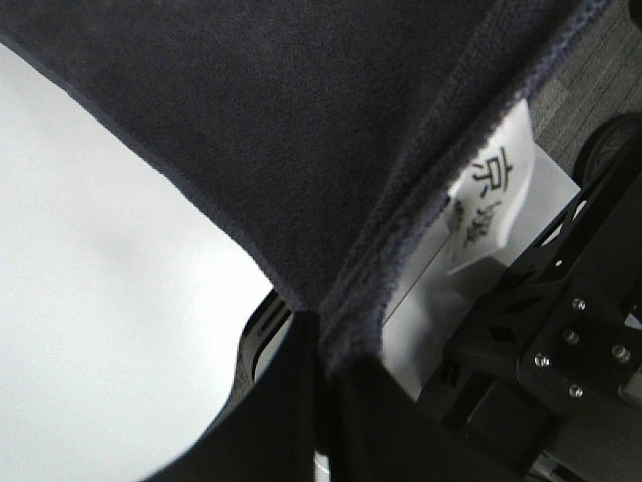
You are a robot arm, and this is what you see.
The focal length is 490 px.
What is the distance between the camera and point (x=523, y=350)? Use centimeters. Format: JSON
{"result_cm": 35.3}

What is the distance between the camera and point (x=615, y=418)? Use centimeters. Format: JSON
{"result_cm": 38.8}

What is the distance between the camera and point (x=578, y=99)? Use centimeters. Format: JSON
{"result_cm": 145.0}

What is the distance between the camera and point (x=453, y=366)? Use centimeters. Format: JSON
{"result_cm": 51.6}

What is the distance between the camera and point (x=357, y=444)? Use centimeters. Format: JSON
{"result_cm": 6.7}

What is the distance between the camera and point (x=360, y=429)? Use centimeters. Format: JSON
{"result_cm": 7.1}

